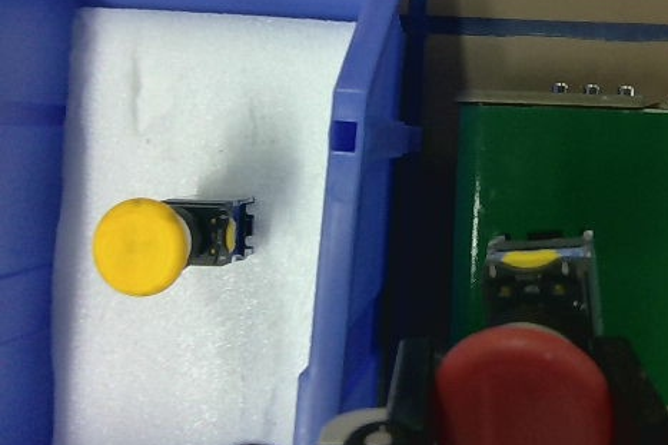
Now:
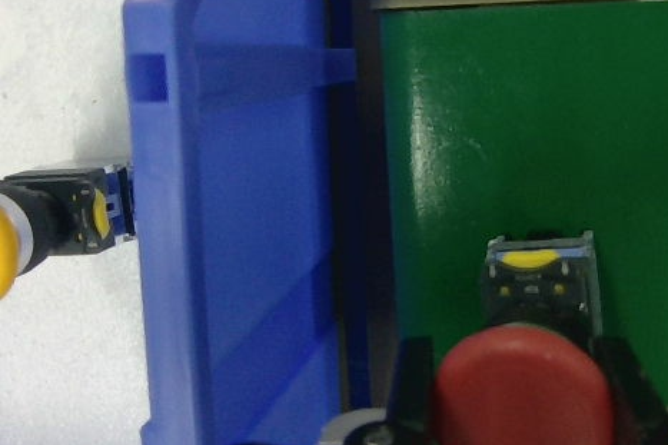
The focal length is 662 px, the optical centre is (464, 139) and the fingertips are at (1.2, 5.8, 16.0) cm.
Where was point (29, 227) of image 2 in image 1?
[190, 238]
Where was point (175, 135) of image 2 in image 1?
[354, 175]
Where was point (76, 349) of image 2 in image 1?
[171, 352]
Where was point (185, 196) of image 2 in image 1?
[353, 218]
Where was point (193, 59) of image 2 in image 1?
[367, 126]
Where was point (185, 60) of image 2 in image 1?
[366, 127]
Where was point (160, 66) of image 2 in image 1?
[351, 130]
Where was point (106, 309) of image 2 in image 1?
[203, 318]
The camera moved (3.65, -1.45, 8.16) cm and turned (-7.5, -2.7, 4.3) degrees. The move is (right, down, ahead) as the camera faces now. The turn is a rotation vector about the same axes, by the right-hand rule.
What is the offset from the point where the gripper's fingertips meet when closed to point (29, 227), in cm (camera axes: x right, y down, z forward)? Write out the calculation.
In image 1: (190, 238)
Lens distortion: small
Corrected for the turn = (190, 238) rotated by (7.5, 2.7, -4.3) degrees = (234, 168)
Disparity in x = 234 − 29 = 205 px
Pixels from centre = 234 − 464 = -230 px
Depth = (focal length × move right − pixels from centre × move ahead) / disparity = (662 × 3.65 − (-230) × 8.16) / 205 = (2416.3 − (-1876.8)) / 205 = 4293.1 / 205 = 20.9 cm
Right of the camera = (x − centre x) × depth / focal length = (29 − 464) × 20.9 / 662 = -13.7 cm
Down from the camera = (y − centre y) × depth / focal length = (227 − 139) × 20.9 / 662 = 2.8 cm
Offset = (right, down, depth) − fingertips = (-13.7, 2.8, 20.9) − (1.2, 5.8, 16.0) = (-14.9, -3.0, 4.9) cm
Between the fingers? no
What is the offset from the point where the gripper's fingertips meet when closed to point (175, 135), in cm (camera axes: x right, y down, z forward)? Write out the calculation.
In image 1: (354, 175)
Lens distortion: small
Corrected for the turn = (354, 175) rotated by (7.5, 2.7, -4.3) degrees = (386, 95)
Disparity in x = 386 − 175 = 211 px
Pixels from centre = 386 − 464 = -78 px
Depth = (focal length × move right − pixels from centre × move ahead) / disparity = (662 × 3.65 − (-78) × 8.16) / 211 = (2416.3 − (-636.48)) / 211 = 3052.78 / 211 = 14.5 cm
Right of the camera = (x − centre x) × depth / focal length = (175 − 464) × 14.5 / 662 = -6.3 cm
Down from the camera = (y − centre y) × depth / focal length = (135 − 139) × 14.5 / 662 = -0.1 cm
Offset = (right, down, depth) − fingertips = (-6.3, -0.1, 14.5) − (1.2, 5.8, 16.0) = (-7.5, -5.9, -1.5) cm
Between the fingers? no
